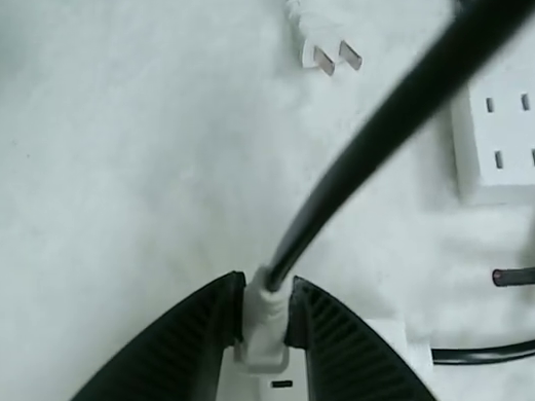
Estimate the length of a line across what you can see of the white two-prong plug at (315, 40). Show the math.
Actual size ≈ 2.1 cm
Edges: (299, 54), (334, 25)
Size in pixels = √((334 − 299)² + (54 − 25)²) = 45 px
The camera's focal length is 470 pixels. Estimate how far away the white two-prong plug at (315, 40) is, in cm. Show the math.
Distance = focal length × actual size / size in pixels = 470 × 2.1 / 45 = 21.9 cm
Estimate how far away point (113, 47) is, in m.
0.245
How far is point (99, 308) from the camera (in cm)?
18.9
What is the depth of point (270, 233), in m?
0.188
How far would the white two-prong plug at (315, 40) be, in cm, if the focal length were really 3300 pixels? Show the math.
Distance = focal length × actual size / size in pixels = 3300 × 2.1 / 45 = 154.0 cm
